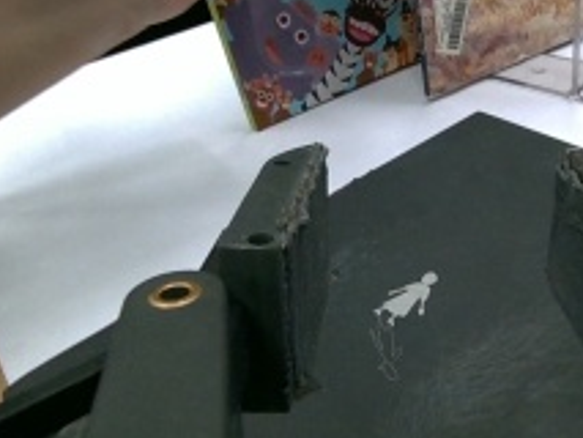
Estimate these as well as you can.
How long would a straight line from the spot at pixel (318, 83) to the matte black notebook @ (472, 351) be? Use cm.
25.9
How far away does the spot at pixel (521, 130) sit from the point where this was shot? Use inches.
9.5
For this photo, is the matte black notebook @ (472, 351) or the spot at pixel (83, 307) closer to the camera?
matte black notebook @ (472, 351)
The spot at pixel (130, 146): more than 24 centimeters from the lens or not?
Yes.
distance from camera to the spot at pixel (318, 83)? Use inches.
15.1
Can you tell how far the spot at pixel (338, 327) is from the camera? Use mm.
178
